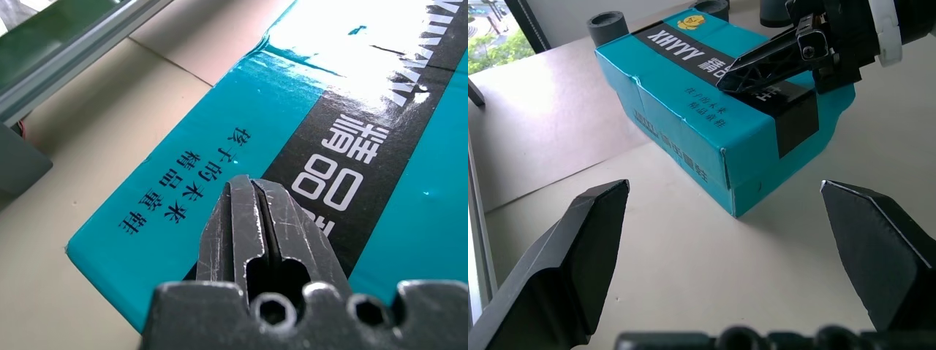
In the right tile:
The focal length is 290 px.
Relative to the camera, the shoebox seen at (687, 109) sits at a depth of 0.215 m.
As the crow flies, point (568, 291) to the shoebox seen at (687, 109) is 0.172 m.
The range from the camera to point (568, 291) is 0.061 m.
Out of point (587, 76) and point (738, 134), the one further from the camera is point (587, 76).
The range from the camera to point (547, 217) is 0.282 m.
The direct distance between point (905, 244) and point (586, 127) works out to 0.378 m.
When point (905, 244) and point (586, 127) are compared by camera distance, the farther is point (586, 127).
